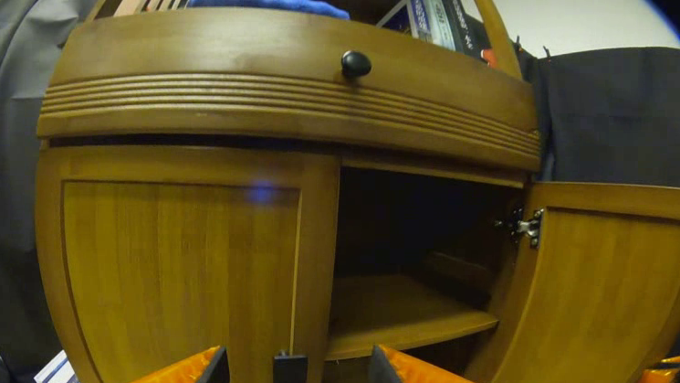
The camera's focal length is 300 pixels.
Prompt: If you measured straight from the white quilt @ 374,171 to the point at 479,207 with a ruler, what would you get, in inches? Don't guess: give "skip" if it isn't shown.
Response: skip

